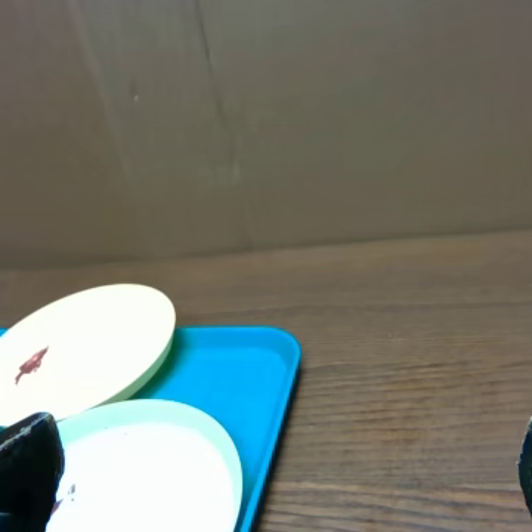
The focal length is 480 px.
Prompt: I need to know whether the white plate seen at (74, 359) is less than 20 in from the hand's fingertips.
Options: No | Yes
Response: Yes

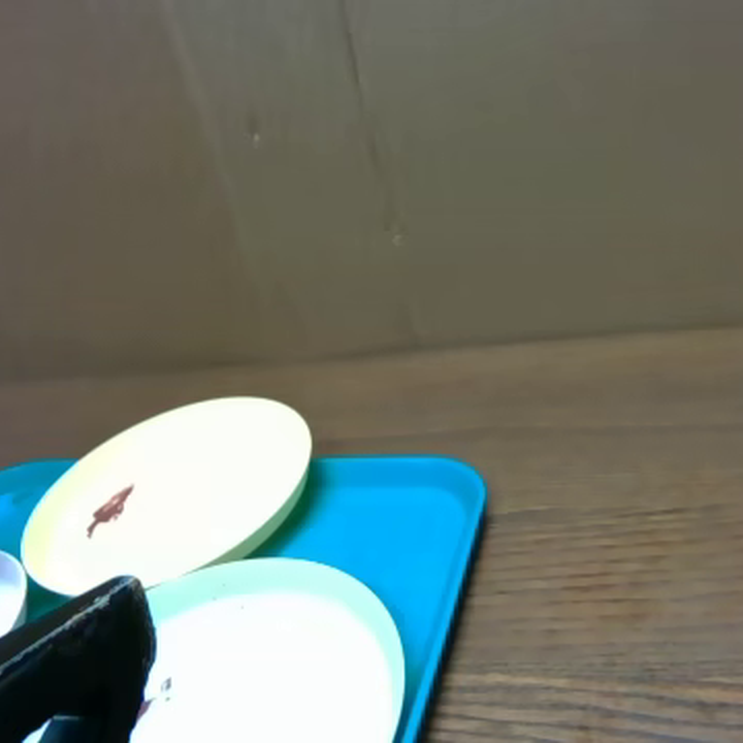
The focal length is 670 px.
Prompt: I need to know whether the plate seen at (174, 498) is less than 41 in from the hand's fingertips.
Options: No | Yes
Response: Yes

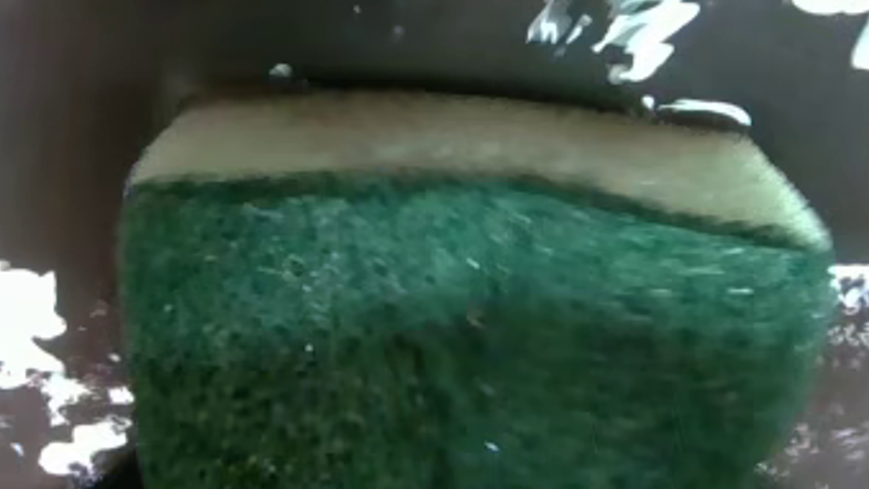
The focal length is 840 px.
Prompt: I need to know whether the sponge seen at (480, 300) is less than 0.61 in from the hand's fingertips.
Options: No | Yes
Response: No

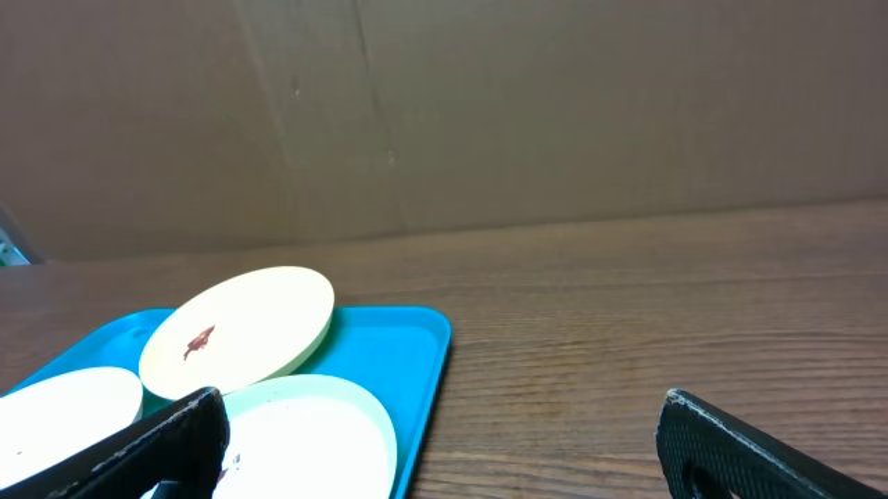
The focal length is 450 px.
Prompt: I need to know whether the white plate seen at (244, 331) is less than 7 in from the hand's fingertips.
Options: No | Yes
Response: No

